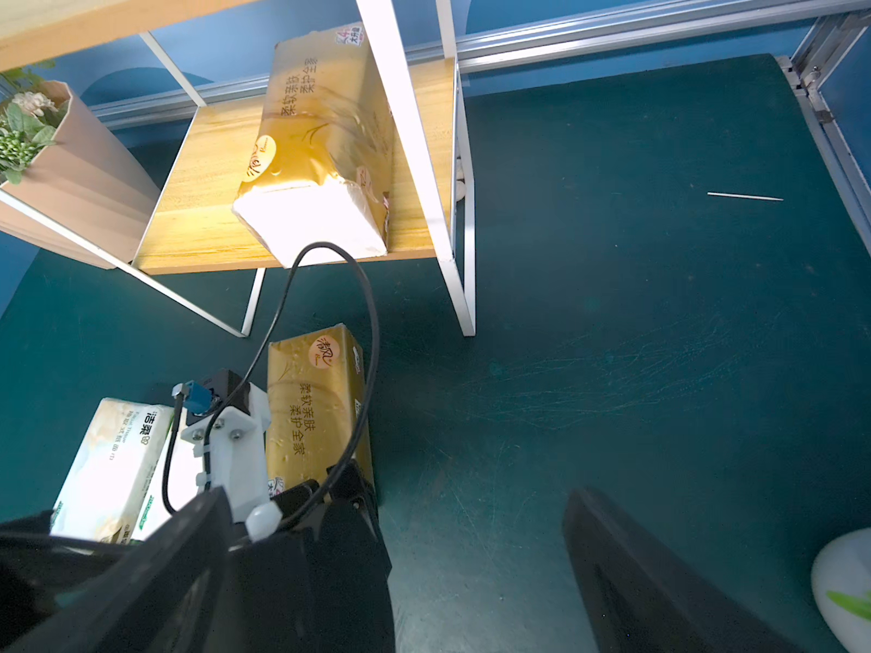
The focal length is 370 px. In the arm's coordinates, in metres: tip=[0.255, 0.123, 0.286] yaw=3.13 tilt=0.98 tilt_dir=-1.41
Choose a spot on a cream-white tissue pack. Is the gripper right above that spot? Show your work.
Cream-white tissue pack: at (117, 456)
Where the gripper would land: (469, 522)
Offset right in the picture ≈ -0.359 m
Offset up in the picture ≈ 0.054 m
Picture right, in the arm's axes = (cos(yaw), sin(yaw)) = (cos(3.13), sin(3.13)) = (-1.000, 0.012)
Picture up, in the arm's axes = (-sin(yaw), cos(yaw)) = (-0.012, -1.000)
Move = offset right × picture right + offset up × picture up = -0.359 × (-1.000, 0.012) + 0.054 × (-0.012, -1.000) = (0.358, -0.058) m
New position = tip + move = (0.255, 0.123) + (0.358, -0.058) = (0.613, 0.065) m
Distance to move = √(0.358² + (-0.058)²) = 0.363 m
Lined up (within 0.02 m)? 0.363 ≥ 0.02, so no
